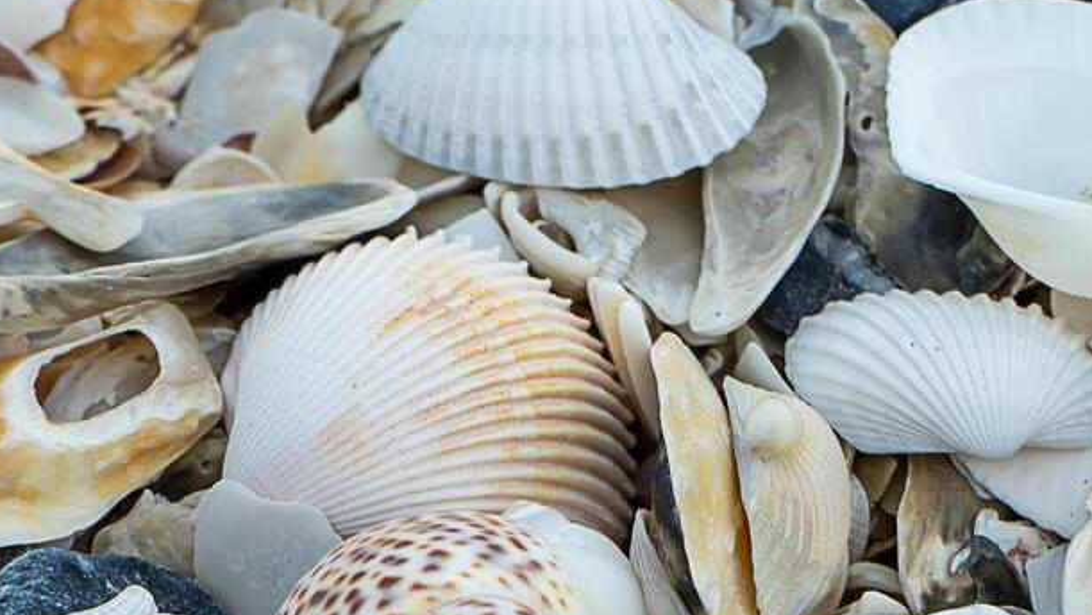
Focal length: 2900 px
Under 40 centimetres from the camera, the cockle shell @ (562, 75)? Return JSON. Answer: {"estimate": true}
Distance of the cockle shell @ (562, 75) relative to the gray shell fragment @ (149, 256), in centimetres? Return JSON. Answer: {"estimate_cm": 3.6}
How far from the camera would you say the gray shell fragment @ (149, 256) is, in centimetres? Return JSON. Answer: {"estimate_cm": 23.3}
